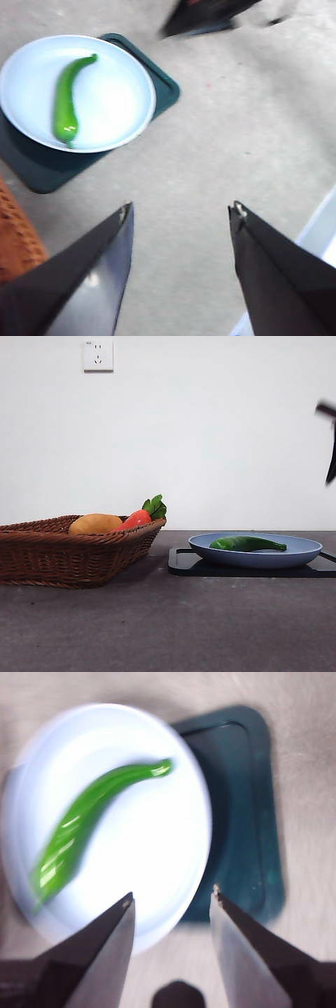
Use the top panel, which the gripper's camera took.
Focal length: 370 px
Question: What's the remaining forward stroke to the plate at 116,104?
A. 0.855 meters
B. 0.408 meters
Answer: B

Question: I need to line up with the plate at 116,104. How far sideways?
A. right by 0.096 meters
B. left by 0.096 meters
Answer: B

